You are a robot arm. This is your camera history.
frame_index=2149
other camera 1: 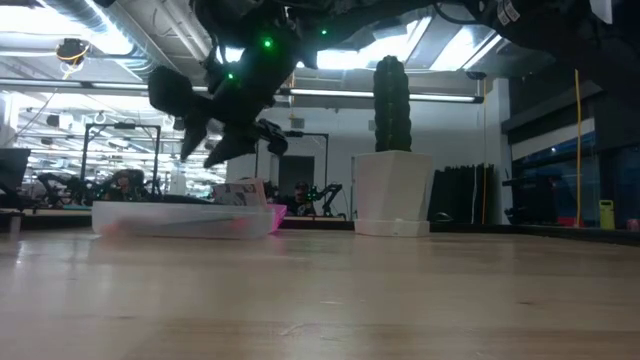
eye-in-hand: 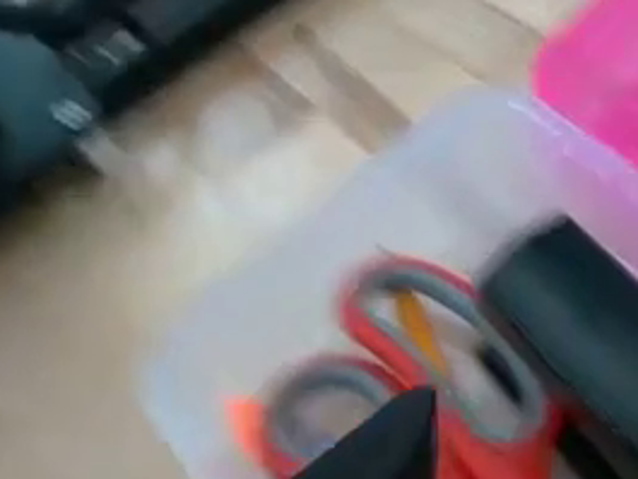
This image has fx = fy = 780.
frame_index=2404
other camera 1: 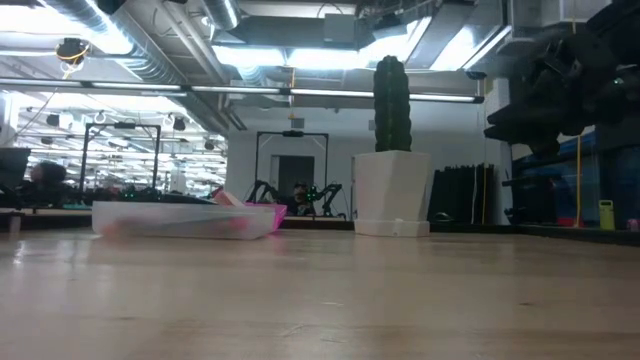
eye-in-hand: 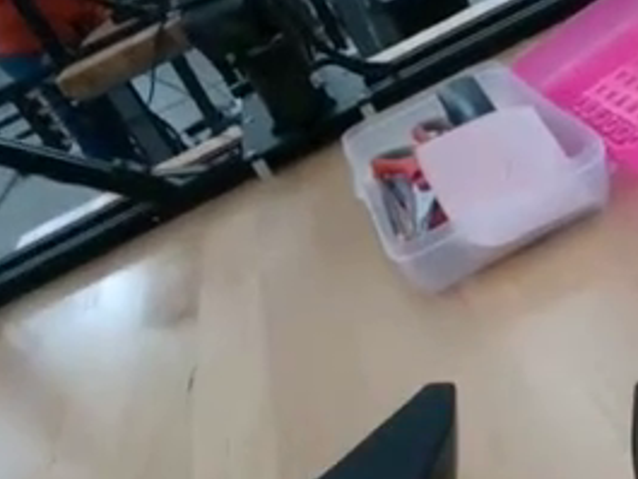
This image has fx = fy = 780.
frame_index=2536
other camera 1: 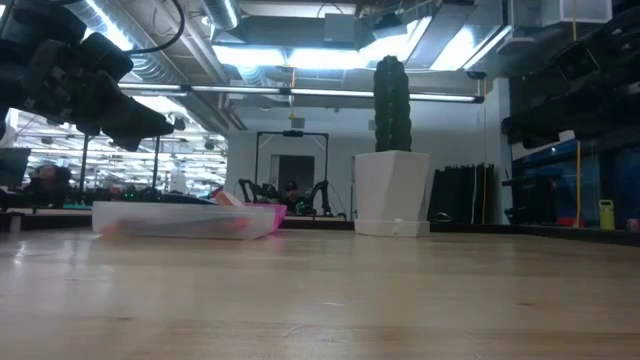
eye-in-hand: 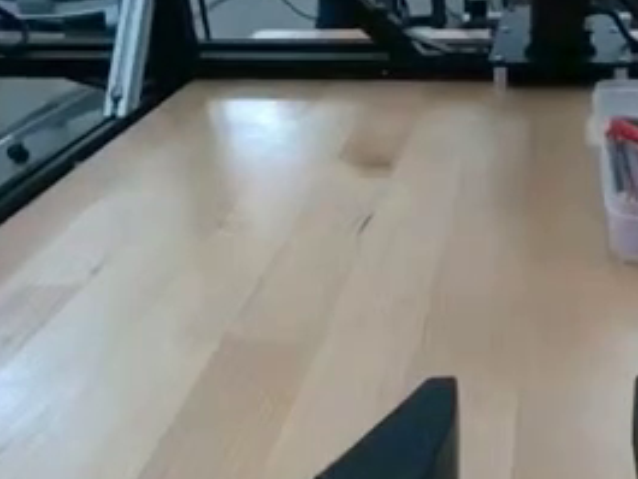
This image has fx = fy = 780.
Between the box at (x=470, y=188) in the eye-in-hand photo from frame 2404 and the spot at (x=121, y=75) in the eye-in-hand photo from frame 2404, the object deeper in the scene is the spot at (x=121, y=75) in the eye-in-hand photo from frame 2404.
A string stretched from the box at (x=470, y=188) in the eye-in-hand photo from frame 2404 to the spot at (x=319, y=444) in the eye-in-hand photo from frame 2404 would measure 0.162 metres.
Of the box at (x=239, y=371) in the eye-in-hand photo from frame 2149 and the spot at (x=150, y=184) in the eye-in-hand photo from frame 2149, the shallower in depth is the box at (x=239, y=371) in the eye-in-hand photo from frame 2149.
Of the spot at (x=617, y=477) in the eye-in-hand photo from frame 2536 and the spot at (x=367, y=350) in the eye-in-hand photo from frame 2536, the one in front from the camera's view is the spot at (x=617, y=477) in the eye-in-hand photo from frame 2536.
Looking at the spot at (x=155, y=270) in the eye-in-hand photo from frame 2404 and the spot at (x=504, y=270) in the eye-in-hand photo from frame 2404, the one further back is the spot at (x=155, y=270) in the eye-in-hand photo from frame 2404.
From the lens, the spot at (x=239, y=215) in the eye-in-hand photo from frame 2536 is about 0.519 metres away.
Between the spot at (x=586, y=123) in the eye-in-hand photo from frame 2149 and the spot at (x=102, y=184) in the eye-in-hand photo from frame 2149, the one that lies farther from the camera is the spot at (x=102, y=184) in the eye-in-hand photo from frame 2149.
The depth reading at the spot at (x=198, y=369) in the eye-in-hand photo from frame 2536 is 0.376 metres.
